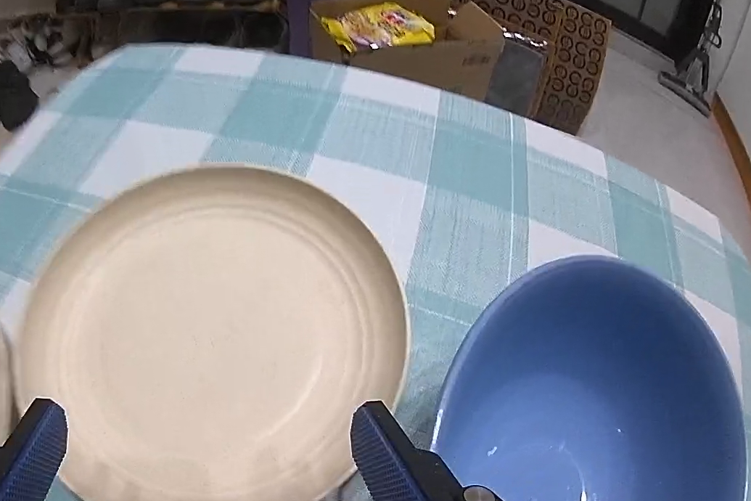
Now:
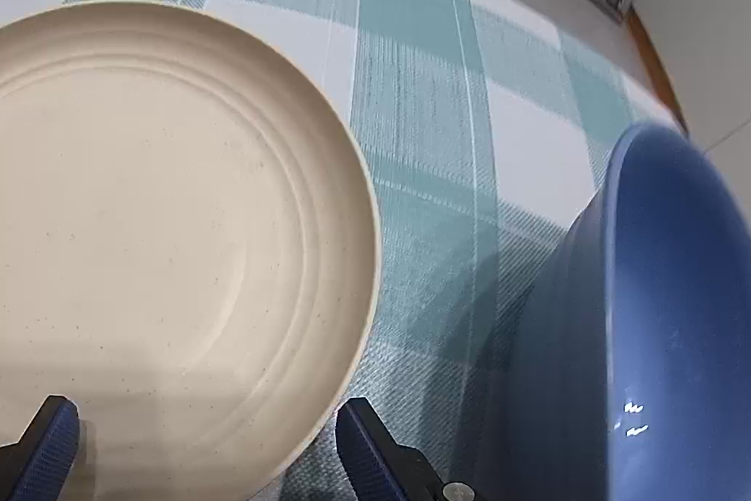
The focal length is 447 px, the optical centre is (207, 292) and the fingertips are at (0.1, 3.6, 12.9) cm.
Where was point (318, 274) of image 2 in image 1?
[369, 378]
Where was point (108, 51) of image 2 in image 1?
[236, 202]
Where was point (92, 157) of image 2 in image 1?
[226, 282]
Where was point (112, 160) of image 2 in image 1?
[240, 285]
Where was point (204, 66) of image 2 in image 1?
[305, 219]
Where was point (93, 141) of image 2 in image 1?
[227, 270]
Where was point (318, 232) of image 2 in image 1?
[373, 349]
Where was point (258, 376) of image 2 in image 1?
[318, 442]
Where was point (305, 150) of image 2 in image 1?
[371, 289]
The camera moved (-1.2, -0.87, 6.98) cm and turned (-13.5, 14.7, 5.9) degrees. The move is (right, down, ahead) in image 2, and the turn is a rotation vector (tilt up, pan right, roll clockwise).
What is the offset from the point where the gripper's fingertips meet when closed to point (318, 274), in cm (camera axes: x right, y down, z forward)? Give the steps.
Same point in image 1: (369, 378)
Lens distortion: too large to triangulate
Depth by eye ≈ 13.9 cm
Right of the camera = (x - centre x) × depth / focal length = (318 - 207) × 13.9 / 447 = 3.5 cm
Down from the camera = (y - centre y) × depth / focal length = (274 - 292) × 13.9 / 447 = -0.6 cm
Offset = (right, down, depth) - fingertips = (3.5, -0.6, 13.9) - (0.1, 3.6, 12.9) = (3.4, -4.2, 1.0) cm
Between the fingers? no
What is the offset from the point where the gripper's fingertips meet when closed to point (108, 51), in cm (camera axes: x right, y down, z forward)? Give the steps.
Same point in image 1: (236, 202)
Lens distortion: too large to triangulate
Depth by eye ≈ 16.0 cm
Right of the camera ≈ -4.1 cm
Down from the camera ≈ -9.8 cm
Offset = (right, down, depth) - fingertips = (-4.1, -9.8, 16.0) - (0.1, 3.6, 12.9) = (-4.2, -13.4, 3.1) cm
Between the fingers? no
